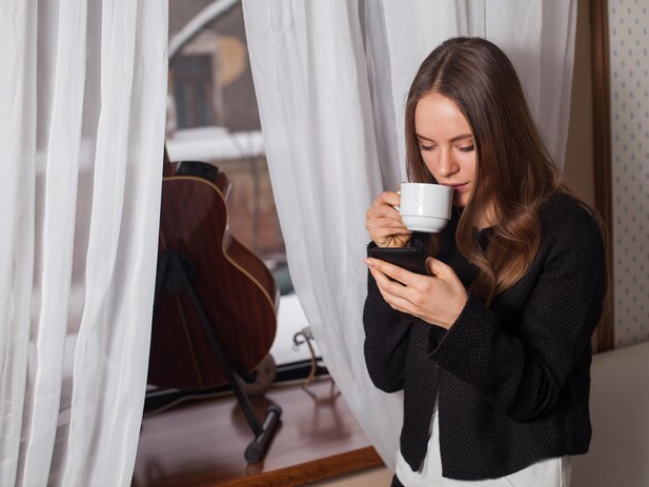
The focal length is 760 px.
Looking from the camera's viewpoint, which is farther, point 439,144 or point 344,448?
point 344,448

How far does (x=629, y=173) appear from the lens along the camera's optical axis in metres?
1.91

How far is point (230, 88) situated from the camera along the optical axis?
2.38 m

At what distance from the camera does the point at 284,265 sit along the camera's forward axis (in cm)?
271

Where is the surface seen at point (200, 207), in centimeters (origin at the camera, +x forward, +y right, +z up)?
(167, -27, 8)

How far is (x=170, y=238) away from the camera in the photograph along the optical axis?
5.52 feet

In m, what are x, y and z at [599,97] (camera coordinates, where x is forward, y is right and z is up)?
(1.86, 0.67, 0.36)

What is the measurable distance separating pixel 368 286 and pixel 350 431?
25.5 inches

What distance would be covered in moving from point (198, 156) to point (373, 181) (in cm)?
112

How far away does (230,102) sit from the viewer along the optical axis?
2390 millimetres

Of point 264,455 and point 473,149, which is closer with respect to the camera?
point 473,149

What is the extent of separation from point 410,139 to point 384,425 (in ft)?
1.99

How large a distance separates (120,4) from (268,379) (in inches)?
45.4

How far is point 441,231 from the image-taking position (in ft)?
4.12

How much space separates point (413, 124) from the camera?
1.21 m

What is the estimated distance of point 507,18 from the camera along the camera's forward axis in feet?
4.93

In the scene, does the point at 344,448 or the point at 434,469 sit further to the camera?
the point at 344,448

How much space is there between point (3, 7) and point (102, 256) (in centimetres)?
41

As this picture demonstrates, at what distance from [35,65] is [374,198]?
633 millimetres

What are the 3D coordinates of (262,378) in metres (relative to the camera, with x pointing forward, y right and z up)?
(2.05, -0.17, -0.36)

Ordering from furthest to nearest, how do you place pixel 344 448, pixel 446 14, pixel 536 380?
pixel 344 448 → pixel 446 14 → pixel 536 380

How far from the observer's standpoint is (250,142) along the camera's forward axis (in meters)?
2.42

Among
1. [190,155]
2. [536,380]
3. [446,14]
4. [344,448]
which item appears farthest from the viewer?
[190,155]
